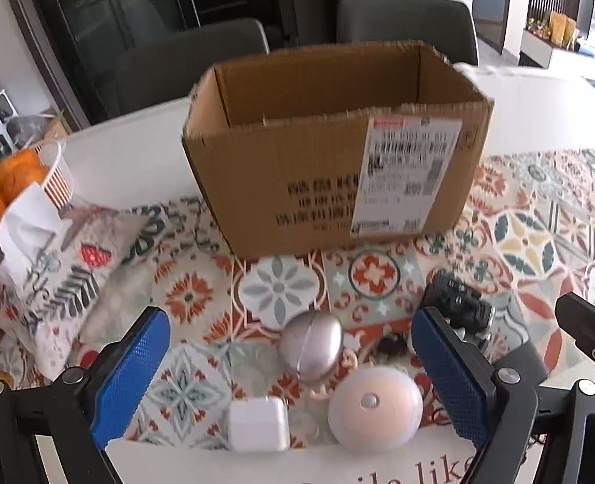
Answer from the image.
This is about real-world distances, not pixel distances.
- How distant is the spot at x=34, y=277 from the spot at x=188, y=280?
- Estimated: 18.2 centimetres.
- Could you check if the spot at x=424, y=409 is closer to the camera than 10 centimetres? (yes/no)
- no
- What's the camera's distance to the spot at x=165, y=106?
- It's roughly 57.4 centimetres from the lens.
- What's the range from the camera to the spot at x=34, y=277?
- Roughly 25.8 centimetres from the viewpoint.
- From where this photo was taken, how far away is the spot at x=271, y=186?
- Maybe 24.4 centimetres.
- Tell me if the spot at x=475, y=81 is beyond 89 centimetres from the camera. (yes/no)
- no
